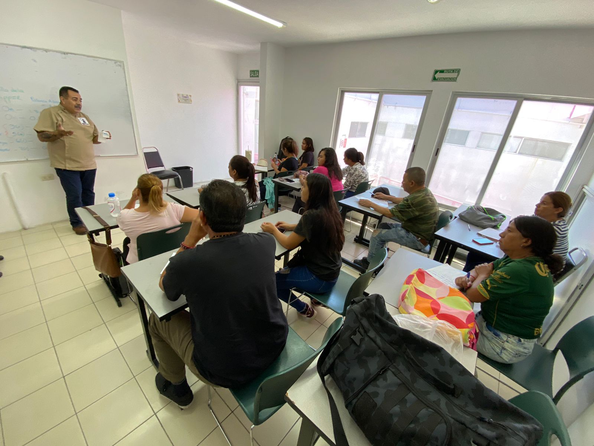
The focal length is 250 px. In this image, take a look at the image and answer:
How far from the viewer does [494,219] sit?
2684 millimetres

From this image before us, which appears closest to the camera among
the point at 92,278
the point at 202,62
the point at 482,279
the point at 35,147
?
the point at 482,279

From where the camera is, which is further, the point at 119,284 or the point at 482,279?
the point at 119,284

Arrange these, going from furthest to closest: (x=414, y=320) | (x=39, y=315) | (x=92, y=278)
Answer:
(x=92, y=278) → (x=39, y=315) → (x=414, y=320)

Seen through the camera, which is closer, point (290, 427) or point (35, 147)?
point (290, 427)

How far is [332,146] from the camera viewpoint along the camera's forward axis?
4.78 meters

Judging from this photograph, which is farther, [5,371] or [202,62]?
[202,62]

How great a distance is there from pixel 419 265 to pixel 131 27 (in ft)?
18.3

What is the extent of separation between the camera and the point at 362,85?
4098 mm

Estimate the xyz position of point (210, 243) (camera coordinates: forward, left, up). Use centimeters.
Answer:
(101, 36, -8)

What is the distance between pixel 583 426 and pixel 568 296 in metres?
1.25

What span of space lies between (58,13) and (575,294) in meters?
5.86

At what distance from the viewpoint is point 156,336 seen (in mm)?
1400

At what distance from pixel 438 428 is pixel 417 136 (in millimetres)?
3946

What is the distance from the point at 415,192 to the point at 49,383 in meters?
3.31

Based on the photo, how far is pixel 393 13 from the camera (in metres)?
2.75

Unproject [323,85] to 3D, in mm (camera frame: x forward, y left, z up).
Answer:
(4562, -484, 2544)

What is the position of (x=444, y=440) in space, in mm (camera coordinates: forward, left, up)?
(706, -422, -622)

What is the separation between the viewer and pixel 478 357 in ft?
4.79

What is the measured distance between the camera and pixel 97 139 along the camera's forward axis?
340 centimetres

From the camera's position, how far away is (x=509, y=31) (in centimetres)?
286

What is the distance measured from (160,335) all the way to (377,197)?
274 cm

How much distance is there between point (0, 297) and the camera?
2189mm
